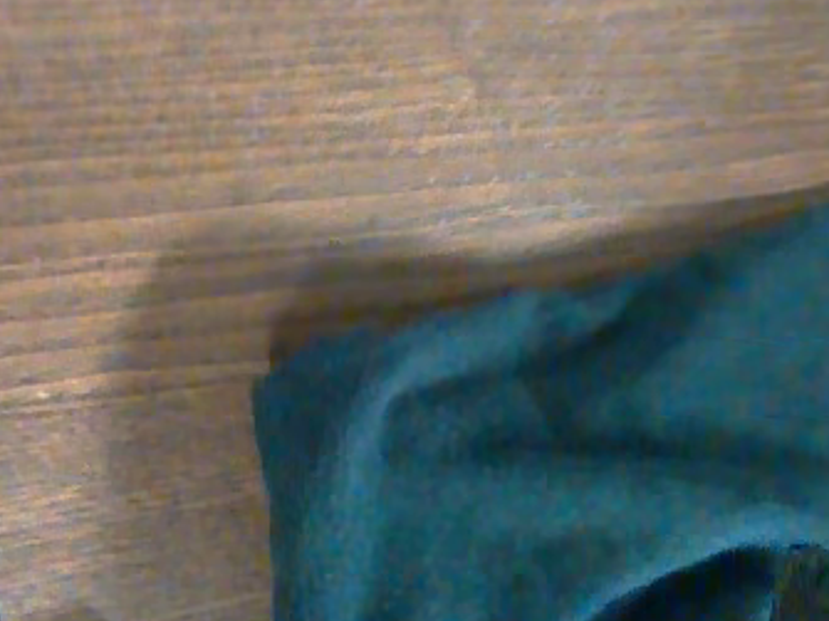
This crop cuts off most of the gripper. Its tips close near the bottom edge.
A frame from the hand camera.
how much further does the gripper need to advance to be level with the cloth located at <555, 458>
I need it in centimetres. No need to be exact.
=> 6
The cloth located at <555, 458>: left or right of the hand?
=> right
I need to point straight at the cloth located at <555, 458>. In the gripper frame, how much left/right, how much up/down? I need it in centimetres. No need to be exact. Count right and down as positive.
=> (3, 2)
